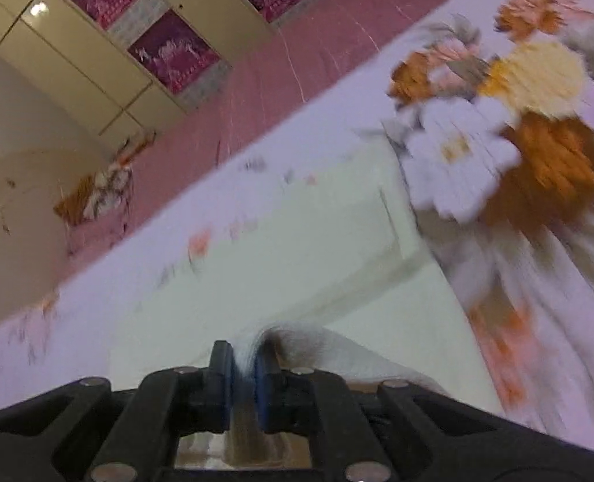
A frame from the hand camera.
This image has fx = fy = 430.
- point-to-point distance point 106,108–point 548,269 (metres): 2.78
- farther item, point 38,182 vs point 548,269: point 38,182
- point 173,150 depth value (metres): 1.93
- further back: point 133,150 or point 482,161: point 133,150
- range offset point 106,108 behind point 112,181 (metres): 0.47
- Euclidean point 482,161–point 133,150 (metres): 2.46
